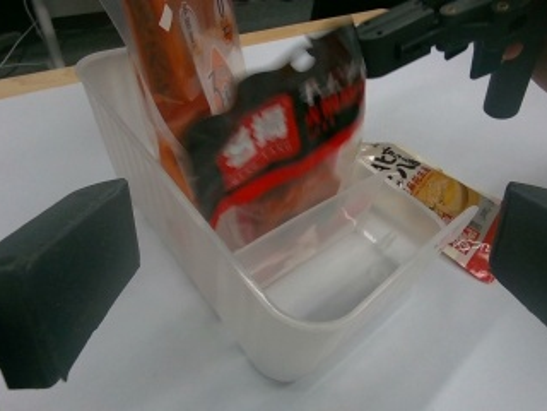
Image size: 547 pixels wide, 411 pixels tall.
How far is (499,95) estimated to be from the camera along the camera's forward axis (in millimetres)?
238

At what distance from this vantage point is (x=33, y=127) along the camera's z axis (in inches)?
13.39

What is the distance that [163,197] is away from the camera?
0.628 ft

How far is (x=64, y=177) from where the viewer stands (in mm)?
301

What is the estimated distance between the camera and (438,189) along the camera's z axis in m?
0.30

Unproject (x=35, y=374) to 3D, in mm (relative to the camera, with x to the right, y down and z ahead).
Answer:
(-39, 28, 62)

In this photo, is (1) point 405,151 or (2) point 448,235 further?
(1) point 405,151

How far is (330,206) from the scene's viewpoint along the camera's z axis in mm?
228

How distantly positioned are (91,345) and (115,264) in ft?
0.53

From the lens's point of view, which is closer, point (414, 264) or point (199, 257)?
point (414, 264)

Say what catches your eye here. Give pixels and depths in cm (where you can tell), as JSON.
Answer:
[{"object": "clear bin", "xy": [303, 329]}, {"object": "dark snack packet", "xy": [286, 154], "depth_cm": 18.0}]

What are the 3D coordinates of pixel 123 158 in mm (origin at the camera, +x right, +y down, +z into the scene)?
(-94, -30, 237)

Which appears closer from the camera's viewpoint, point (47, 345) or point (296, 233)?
point (47, 345)

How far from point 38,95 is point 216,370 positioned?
0.33 m

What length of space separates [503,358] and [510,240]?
193 mm

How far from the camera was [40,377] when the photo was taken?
0.204ft

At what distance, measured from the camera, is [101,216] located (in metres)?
0.08

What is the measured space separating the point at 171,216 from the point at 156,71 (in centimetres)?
7.2
